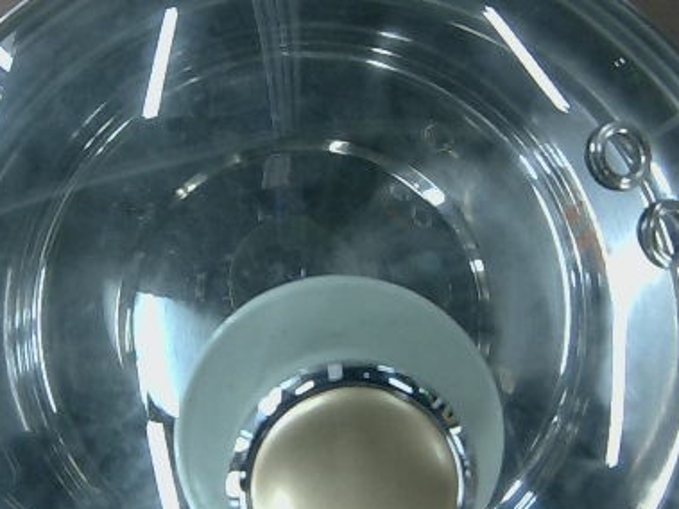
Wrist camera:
Operator: How much farther than pixel (291, 310) is pixel (154, 27) from the camera? [cm]
Robot: 5.0 cm
Operator: From the camera's point of view, is pixel (615, 65) or pixel (248, 420) farther away?
Robot: Pixel (615, 65)
Operator: How far from the camera would you say pixel (339, 495) is? [cm]
Robot: 15.0 cm
